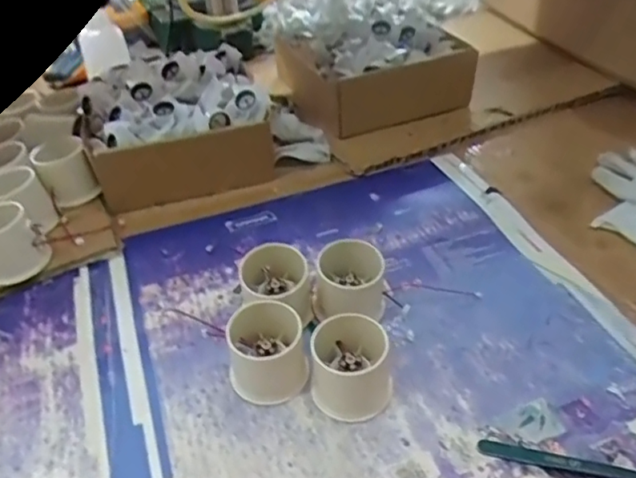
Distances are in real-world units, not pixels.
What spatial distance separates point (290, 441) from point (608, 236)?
33.2cm

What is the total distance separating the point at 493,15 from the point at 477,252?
22.85 inches

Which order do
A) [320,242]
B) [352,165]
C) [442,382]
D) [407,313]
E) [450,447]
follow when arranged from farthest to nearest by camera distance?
1. [352,165]
2. [320,242]
3. [407,313]
4. [442,382]
5. [450,447]

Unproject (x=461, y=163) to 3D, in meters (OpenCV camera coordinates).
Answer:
(0.150, -0.079, 0.610)

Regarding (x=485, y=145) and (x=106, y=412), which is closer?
(x=106, y=412)

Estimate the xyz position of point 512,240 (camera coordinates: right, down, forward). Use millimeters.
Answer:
(175, 1, 528)

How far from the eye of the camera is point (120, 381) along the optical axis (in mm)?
425

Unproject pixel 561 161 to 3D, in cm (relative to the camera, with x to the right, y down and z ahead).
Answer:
(25.3, -8.0, 60.9)

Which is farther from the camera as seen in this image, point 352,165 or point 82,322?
point 352,165

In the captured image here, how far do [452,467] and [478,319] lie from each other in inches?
5.05

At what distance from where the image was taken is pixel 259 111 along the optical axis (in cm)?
59.0

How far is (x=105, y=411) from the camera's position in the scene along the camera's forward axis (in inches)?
16.09

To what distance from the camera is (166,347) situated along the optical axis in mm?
445

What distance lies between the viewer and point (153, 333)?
455 millimetres

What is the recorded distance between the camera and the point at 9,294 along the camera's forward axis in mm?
506

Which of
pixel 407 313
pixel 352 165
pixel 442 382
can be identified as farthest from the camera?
pixel 352 165

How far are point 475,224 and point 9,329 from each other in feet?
1.34

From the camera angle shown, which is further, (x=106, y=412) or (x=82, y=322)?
(x=82, y=322)

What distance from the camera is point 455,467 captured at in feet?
1.20

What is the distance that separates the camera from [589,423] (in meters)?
0.38

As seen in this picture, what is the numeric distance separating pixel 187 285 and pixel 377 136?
0.905 feet

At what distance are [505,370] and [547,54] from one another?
581 millimetres

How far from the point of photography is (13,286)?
51.2 centimetres
